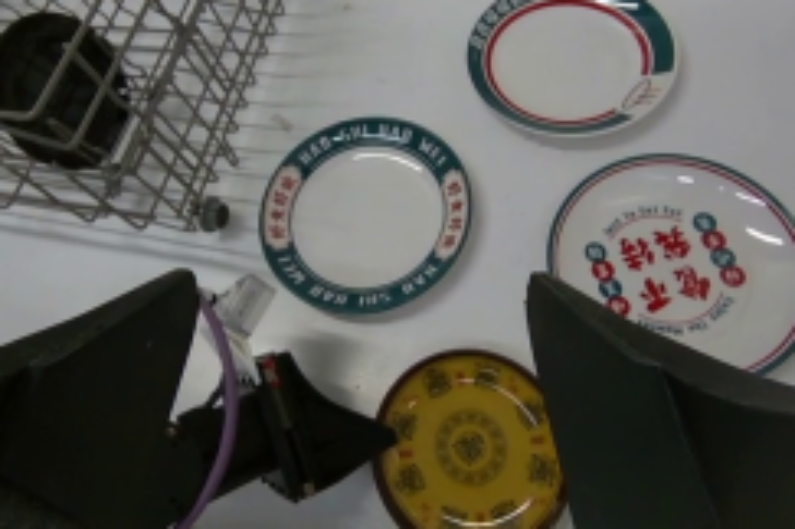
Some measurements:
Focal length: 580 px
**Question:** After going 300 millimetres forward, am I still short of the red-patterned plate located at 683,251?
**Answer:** no

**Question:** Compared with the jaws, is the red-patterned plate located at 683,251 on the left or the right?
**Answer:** right

